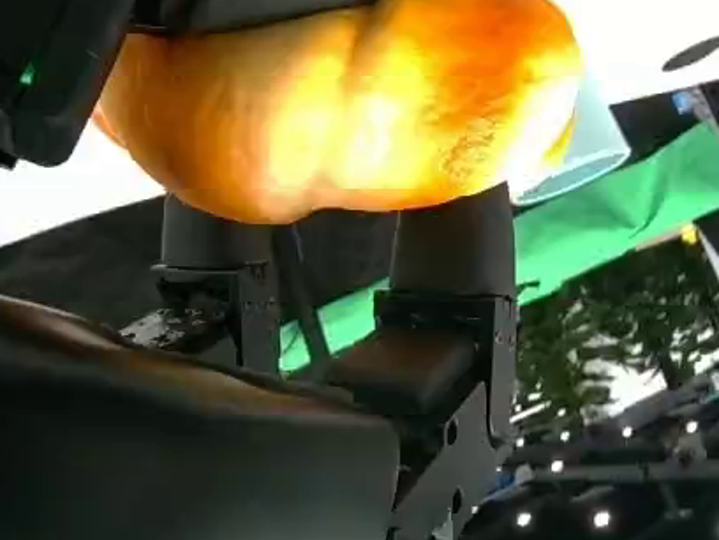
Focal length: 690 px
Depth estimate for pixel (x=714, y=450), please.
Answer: 4.59 m
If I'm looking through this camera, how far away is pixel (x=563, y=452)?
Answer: 4.92 m
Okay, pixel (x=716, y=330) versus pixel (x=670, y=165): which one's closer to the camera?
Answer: pixel (x=670, y=165)
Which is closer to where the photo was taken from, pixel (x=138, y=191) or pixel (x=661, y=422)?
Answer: pixel (x=138, y=191)
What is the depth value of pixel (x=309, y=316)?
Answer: 0.78 m
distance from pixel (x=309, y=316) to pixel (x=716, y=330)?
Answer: 4.10 m
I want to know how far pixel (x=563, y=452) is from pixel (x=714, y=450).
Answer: 1.03 m
